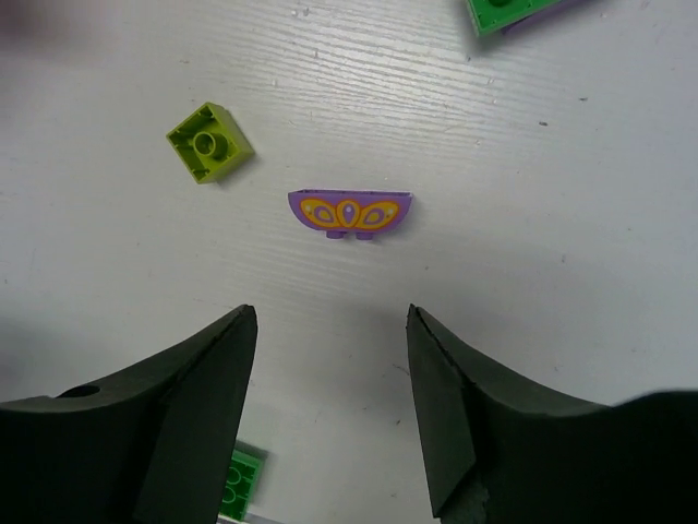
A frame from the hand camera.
Question: Tell me if the yellow-green lego at (x=208, y=142) is on the right or left side of the gripper as shown in the photo.
Answer: Left.

Question: Assume the gripper stays where it is. Does the green lego at (x=237, y=483) need to move right to align with it? Reply YES or NO.
Answer: YES.

Question: Assuming the green lego at (x=237, y=483) stays put, should the yellow-green lego at (x=208, y=142) be carried down or up in the picture to reach it?
Answer: Down.

Question: Does forward motion of 0.3 m put the gripper's fingertips on the near side of the point level with the yellow-green lego at (x=208, y=142)? Reply YES or NO.
Answer: NO.

